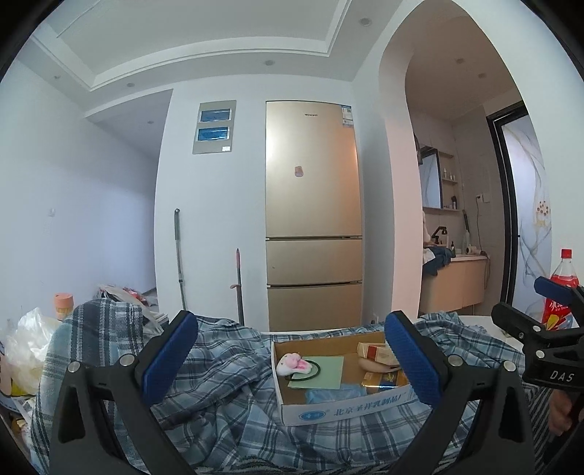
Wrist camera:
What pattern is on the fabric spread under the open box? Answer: A plaid pattern
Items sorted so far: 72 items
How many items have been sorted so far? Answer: So far, 72 items have been sorted.
The pale green card located at 324,373 vs the gold refrigerator located at 313,212: is the first one farther from the camera? Answer: No.
Please give distance of the cardboard box located at 343,406 from the pale green card located at 324,373. (Unit: cm) Answer: Approximately 8 cm.
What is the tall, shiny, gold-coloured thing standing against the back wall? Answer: A refrigerator
I want the one farther from the camera, the plaid cloth located at 226,394 or the cardboard box located at 343,406. Answer: The plaid cloth.
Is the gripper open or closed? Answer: Open
